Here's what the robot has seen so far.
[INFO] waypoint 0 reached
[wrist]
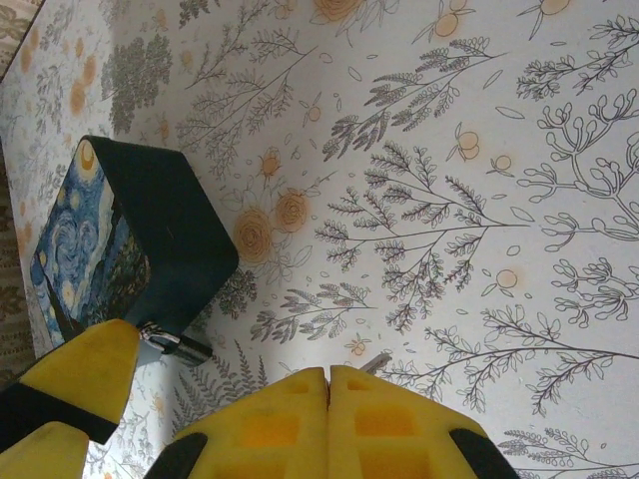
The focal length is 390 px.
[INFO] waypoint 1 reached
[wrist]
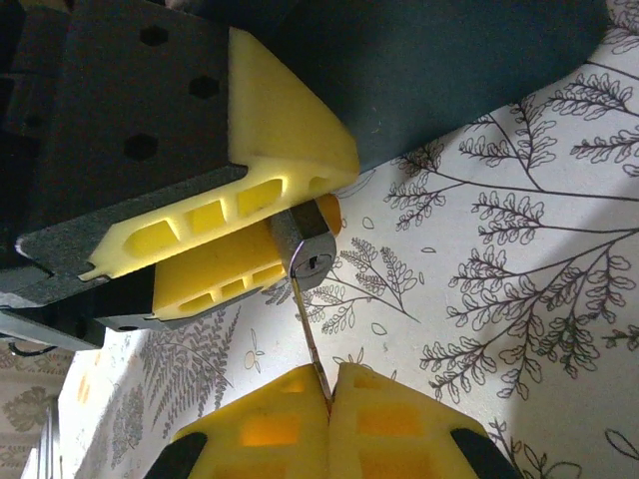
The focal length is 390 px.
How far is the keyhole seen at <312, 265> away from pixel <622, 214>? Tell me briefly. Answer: approx 6.8 cm
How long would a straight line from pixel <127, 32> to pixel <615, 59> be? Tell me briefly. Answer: Around 10.4 cm.
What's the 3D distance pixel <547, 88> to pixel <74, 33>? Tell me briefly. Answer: It's about 10.6 cm.
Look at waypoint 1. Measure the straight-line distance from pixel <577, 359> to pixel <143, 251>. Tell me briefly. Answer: Somewhere around 8.8 cm.
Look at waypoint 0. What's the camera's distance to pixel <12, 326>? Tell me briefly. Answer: It's 62.7 cm away.
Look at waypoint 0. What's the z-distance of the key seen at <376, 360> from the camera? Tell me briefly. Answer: The depth is 22.7 cm.
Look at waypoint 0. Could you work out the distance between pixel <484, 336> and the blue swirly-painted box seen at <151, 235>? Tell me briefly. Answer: Somewhere around 20.5 cm.
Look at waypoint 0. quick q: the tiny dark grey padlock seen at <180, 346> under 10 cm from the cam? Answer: no
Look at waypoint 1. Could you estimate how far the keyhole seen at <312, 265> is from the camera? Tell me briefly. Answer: Its depth is about 10.2 cm.
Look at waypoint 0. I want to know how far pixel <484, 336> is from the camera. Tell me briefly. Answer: 19.2 cm.
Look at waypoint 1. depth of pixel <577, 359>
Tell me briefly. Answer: It's roughly 7.3 cm from the lens.
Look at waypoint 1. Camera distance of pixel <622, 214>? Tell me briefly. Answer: Maybe 7.5 cm.
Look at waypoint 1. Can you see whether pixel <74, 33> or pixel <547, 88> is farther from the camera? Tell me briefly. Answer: Pixel <547, 88> is the more distant one.
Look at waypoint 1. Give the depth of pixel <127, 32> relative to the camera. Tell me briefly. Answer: Its depth is about 7.7 cm.
